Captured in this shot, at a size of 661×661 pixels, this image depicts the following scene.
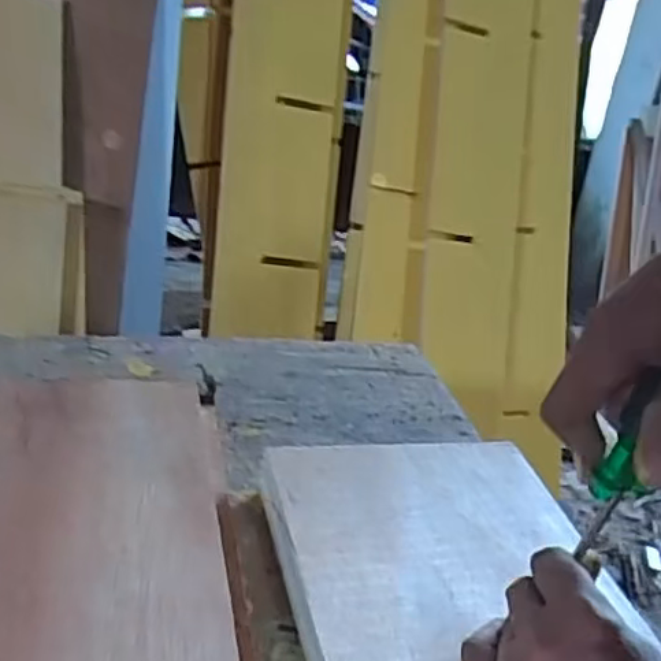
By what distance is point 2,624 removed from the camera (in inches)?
16.25

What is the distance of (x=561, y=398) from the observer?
37.1 centimetres

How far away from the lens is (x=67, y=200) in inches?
52.88

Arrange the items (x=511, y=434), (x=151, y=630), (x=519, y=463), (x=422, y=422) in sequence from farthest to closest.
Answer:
(x=511, y=434) > (x=422, y=422) > (x=519, y=463) > (x=151, y=630)

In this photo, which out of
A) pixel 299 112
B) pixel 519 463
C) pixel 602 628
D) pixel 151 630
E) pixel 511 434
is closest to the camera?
pixel 602 628

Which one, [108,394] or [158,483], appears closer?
[158,483]

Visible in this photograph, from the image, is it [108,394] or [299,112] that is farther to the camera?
[299,112]

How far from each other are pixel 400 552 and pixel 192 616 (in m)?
0.136

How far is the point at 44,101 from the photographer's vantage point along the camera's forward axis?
1.410 m

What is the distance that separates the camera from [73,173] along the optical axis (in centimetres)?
146.1

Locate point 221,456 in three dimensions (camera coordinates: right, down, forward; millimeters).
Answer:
(-84, 98, 603)

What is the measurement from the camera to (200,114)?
1.715 metres

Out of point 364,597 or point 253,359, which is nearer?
point 364,597

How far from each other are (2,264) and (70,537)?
95.4 centimetres

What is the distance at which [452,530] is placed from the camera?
512 millimetres

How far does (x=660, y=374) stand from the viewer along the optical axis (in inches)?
13.29

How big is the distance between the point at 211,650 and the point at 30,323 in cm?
108.5

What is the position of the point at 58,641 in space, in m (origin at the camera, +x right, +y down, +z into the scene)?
(-0.146, 0.166, 0.408)

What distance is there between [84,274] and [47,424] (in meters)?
0.854

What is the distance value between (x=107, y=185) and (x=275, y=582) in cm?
112.1

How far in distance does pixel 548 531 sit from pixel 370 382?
27.0cm

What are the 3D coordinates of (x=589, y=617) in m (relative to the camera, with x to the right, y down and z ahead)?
(0.113, 0.125, 0.332)

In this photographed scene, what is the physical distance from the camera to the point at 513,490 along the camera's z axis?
565mm
